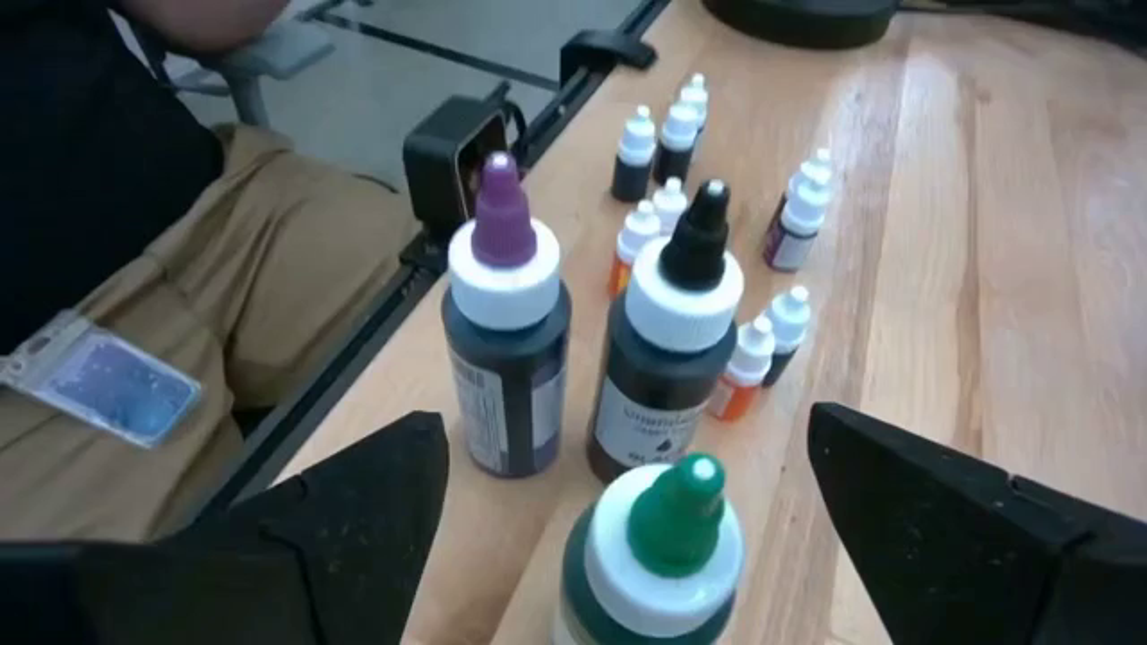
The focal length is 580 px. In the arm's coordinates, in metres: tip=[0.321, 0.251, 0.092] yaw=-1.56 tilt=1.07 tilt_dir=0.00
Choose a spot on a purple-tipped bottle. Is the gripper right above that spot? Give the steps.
Purple-tipped bottle: at (504, 341)
Going straight down, the gripper lands at: (603, 589)
Error right in the picture ≈ -0.030 m
Error up in the picture ≈ 0.036 m
Picture right, in the arm's axes = (cos(yaw), sin(yaw)) = (cos(-1.56), sin(-1.56)) = (0.011, -1.000)
Picture up, in the arm's axes = (-sin(yaw), cos(yaw)) = (1.000, 0.011)
Move = error right × picture right + error up × picture up = -0.030 × (0.011, -1.000) + 0.036 × (1.000, 0.011) = (0.036, 0.030) m
Target = tip + move = (0.321, 0.251) + (0.036, 0.030) = (0.357, 0.281) m
Distance to move = √(0.036² + 0.030²) = 0.047 m
Lined up (within 0.02 m)? 0.047 ≥ 0.02, so no
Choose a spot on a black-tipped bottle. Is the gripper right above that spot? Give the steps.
Black-tipped bottle: at (672, 341)
Going straight down, the gripper lands at: (603, 589)
Error right in the picture ≈ 0.012 m
Error up in the picture ≈ 0.033 m
Picture right, in the arm's axes = (cos(yaw), sin(yaw)) = (cos(-1.56), sin(-1.56)) = (0.011, -1.000)
Picture up, in the arm's axes = (-sin(yaw), cos(yaw)) = (1.000, 0.011)
Move = error right × picture right + error up × picture up = 0.012 × (0.011, -1.000) + 0.033 × (1.000, 0.011) = (0.033, -0.012) m
Target = tip + move = (0.321, 0.251) + (0.033, -0.012) = (0.354, 0.239) m
Distance to move = √(0.033² + (-0.012)²) = 0.035 m
Lined up (within 0.02 m)? 0.035 ≥ 0.02, so no
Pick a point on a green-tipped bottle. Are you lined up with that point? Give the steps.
Green-tipped bottle: at (655, 540)
Going straight down, the gripper lands at: (603, 589)
Error right in the picture ≈ 0.002 m
Error up in the picture ≈ -0.022 m (measured parallel to the ground, though from here the point appears above the landing spot)
Picture right, in the arm's axes = (cos(yaw), sin(yaw)) = (cos(-1.56), sin(-1.56)) = (0.011, -1.000)
Picture up, in the arm's axes = (-sin(yaw), cos(yaw)) = (1.000, 0.011)
Move = error right × picture right + error up × picture up = 0.002 × (0.011, -1.000) + (-0.022) × (1.000, 0.011) = (-0.022, -0.002) m
Target = tip + move = (0.321, 0.251) + (-0.022, -0.002) = (0.299, 0.249) m
Distance to move = √((-0.022)² + (-0.002)²) = 0.022 m
Lined up (within 0.02 m)? 0.022 ≥ 0.02, so no
